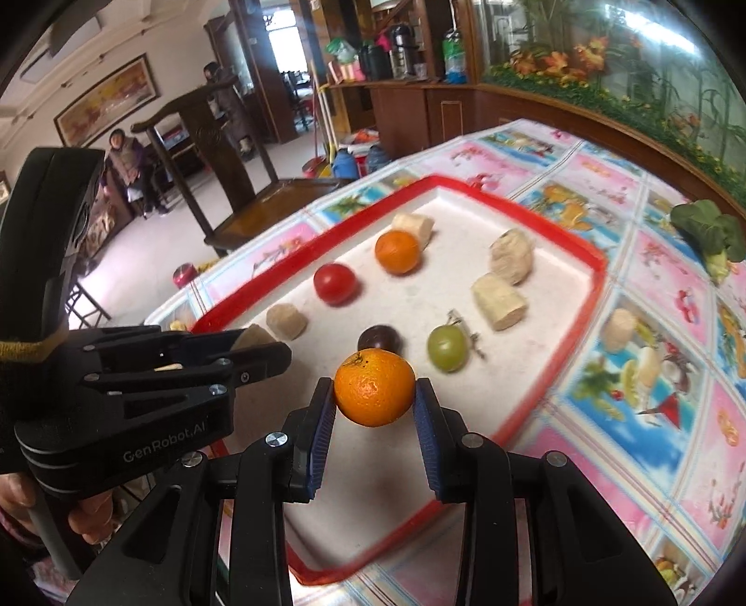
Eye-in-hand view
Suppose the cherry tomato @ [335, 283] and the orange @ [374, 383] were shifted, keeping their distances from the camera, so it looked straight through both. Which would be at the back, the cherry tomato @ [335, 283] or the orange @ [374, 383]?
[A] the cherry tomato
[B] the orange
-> [A] the cherry tomato
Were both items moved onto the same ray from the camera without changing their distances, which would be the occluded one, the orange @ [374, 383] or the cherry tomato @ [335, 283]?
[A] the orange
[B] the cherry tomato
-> [B] the cherry tomato
